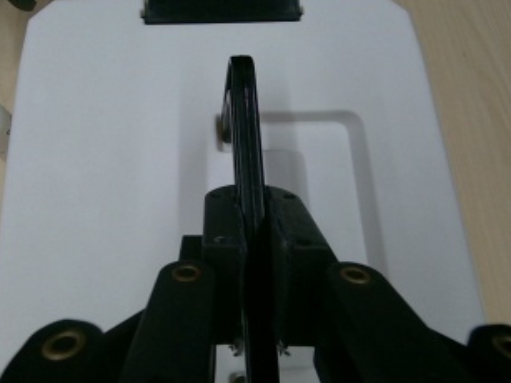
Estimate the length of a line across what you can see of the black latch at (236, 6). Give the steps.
Physical span ≈ 6.9 cm
Endpoints: (145, 6), (300, 6)
Apparent span = 300 − 145 = 155 px
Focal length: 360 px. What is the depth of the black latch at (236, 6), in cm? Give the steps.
Depth = focal length × physical span / apparent span = 360 × 6.9 / 155 = 16.0 cm
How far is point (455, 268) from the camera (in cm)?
13.5
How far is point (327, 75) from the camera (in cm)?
15.4
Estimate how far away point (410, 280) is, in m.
0.13
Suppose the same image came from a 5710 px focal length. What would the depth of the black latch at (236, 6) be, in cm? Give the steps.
Depth = focal length × physical span / apparent span = 5710 × 6.9 / 155 = 254.2 cm
